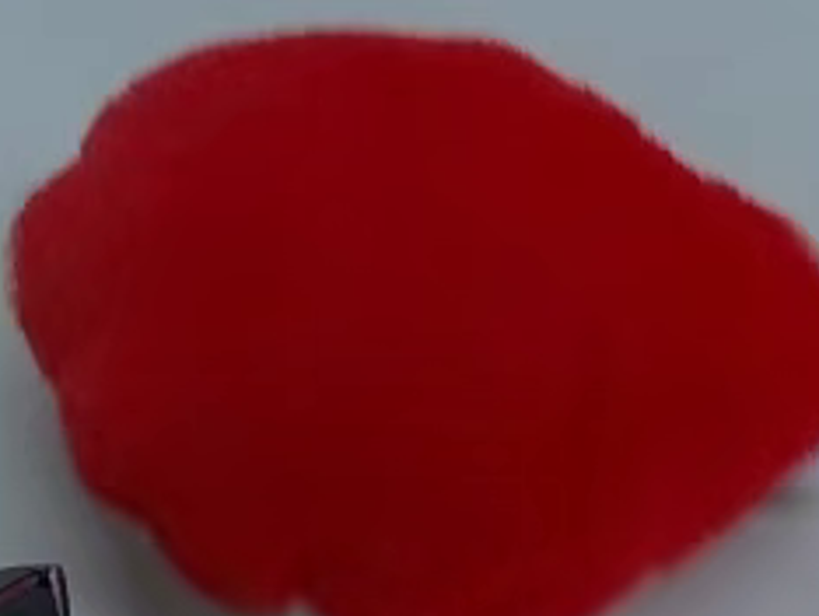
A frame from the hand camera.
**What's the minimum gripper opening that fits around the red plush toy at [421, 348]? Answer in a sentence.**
The red plush toy at [421, 348] is roughly 7.6 cm across.

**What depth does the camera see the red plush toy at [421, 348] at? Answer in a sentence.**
As far as I can tell, the red plush toy at [421, 348] is 12.4 cm from the camera.

